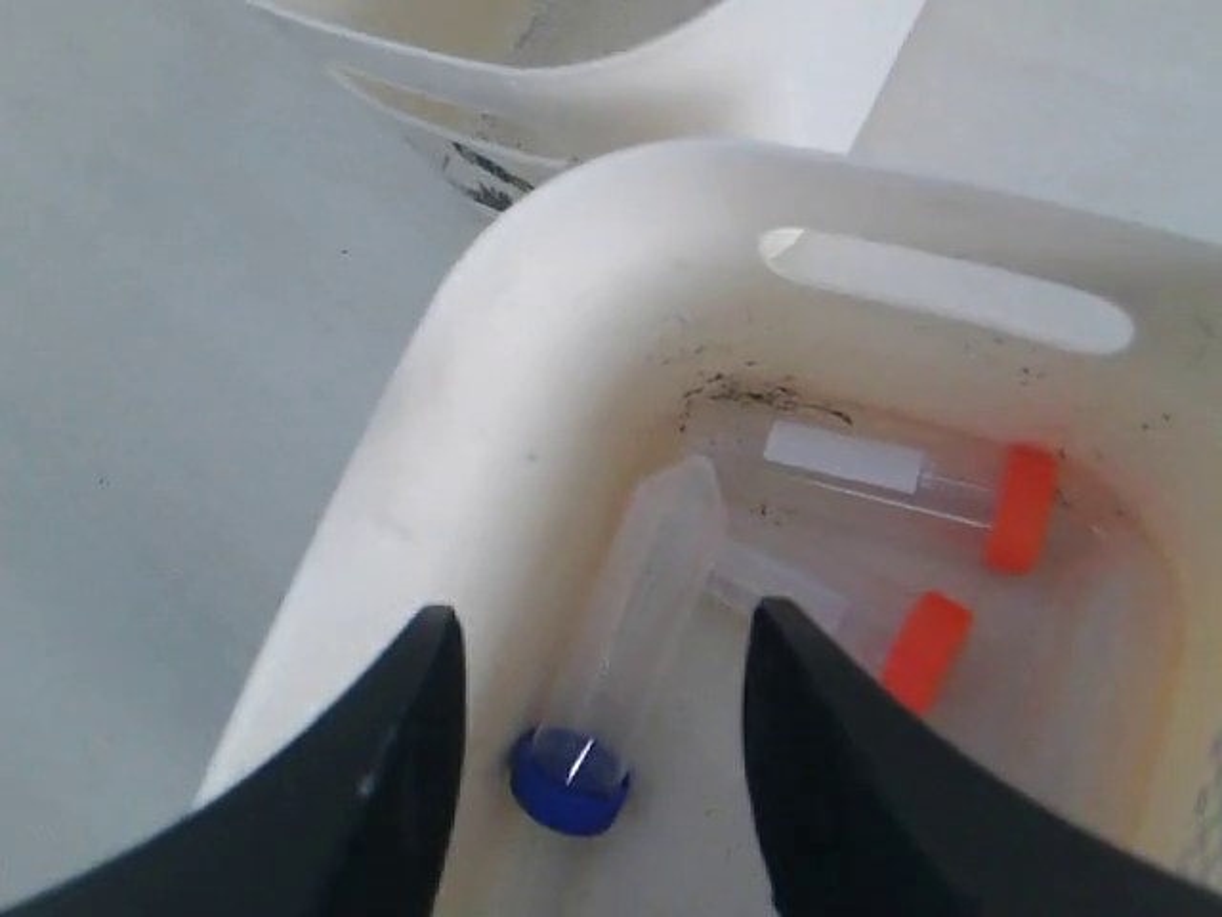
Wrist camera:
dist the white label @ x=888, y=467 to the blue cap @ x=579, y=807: 5 in
